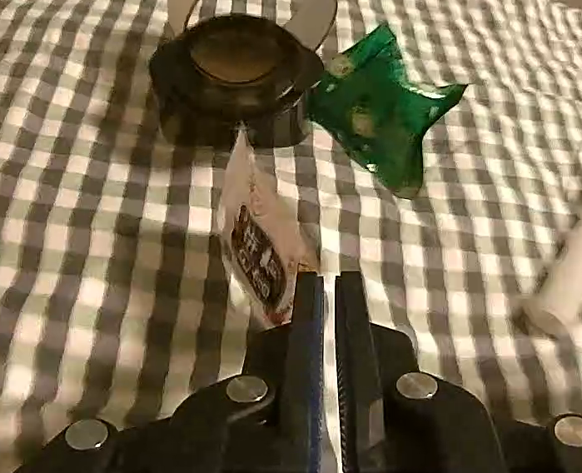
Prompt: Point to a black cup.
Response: (x=235, y=78)

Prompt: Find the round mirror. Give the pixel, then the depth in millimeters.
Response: No round mirror in this image

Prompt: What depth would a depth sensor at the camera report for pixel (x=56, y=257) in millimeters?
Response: 178 mm

